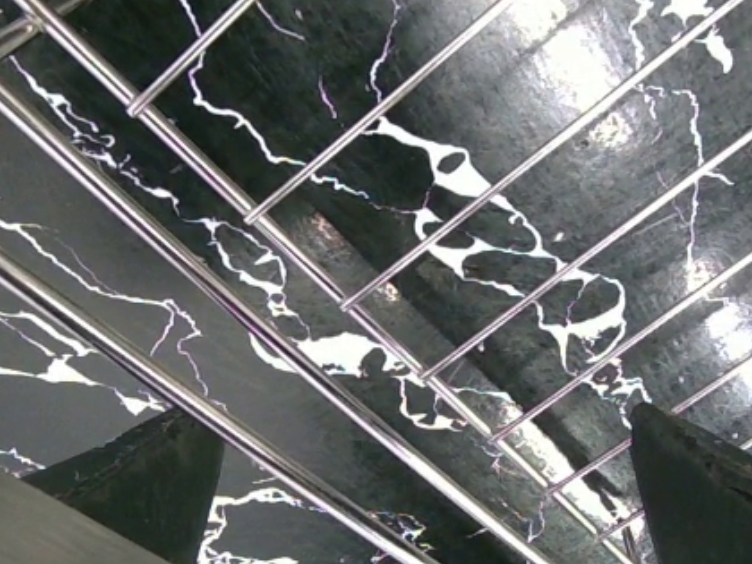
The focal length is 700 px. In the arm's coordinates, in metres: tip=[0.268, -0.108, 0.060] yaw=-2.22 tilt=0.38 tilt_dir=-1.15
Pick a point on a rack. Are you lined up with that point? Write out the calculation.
Rack: pixel (33, 22)
Where the gripper would land: (397, 303)
Gap right in the picture ≈ -0.073 m
Gap up in the picture ≈ 0.074 m
Picture right, in the arm's axes = (cos(yaw), sin(yaw)) = (cos(-2.22), sin(-2.22)) = (-0.605, -0.797)
Picture up, in the arm's axes = (-sin(yaw), cos(yaw)) = (0.797, -0.605)
Move = gap right * picture right + gap up * picture up = -0.073 * (-0.605, -0.797) + 0.074 * (0.797, -0.605) = (0.103, 0.013) m
Target = tip + move = (0.268, -0.108) + (0.103, 0.013) = (0.371, -0.095) m
Length of the move = sqrt(0.103^2 + 0.013^2) = 0.104 m
Lined up (within 0.02 m)? 0.104 >= 0.02, so no
